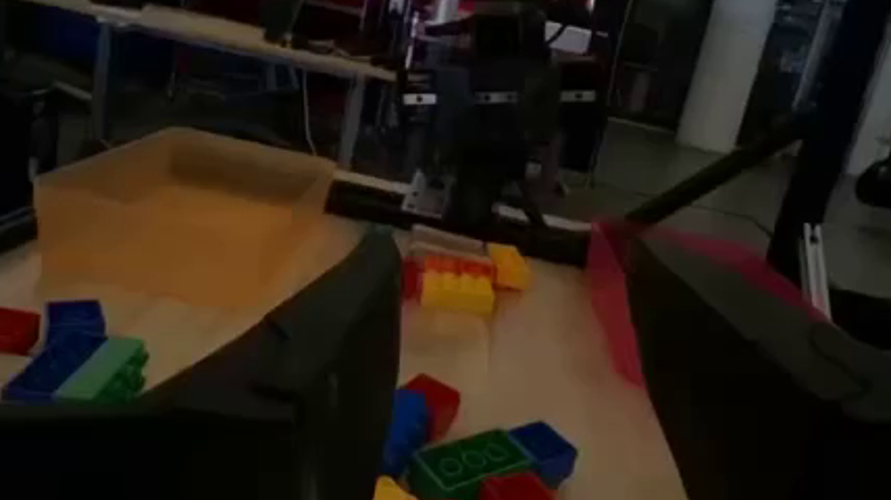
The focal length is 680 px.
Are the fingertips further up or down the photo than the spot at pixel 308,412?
up
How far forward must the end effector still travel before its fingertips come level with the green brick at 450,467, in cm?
18.6
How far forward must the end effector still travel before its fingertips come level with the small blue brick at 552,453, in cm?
21.1
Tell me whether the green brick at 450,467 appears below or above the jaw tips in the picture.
below
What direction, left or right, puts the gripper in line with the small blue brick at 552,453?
right
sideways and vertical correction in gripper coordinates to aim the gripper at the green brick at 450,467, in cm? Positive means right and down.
[-1.7, 22.7]
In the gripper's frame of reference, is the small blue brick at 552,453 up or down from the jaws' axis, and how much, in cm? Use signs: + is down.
24.0
